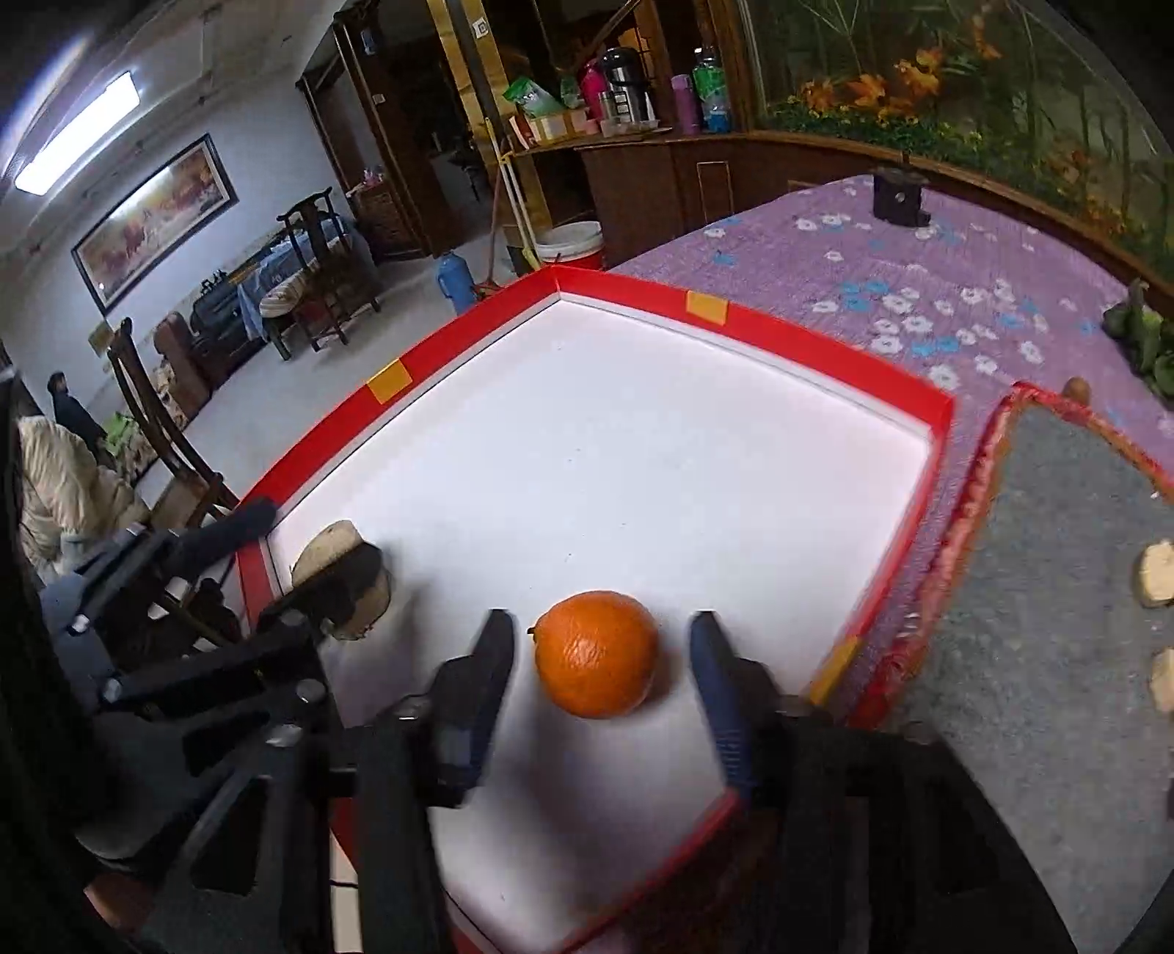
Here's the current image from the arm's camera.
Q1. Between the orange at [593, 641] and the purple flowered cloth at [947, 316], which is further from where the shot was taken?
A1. the purple flowered cloth

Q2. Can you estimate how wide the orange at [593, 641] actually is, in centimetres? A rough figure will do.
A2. 3 centimeters

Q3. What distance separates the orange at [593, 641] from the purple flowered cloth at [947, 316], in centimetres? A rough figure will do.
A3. 33 centimeters

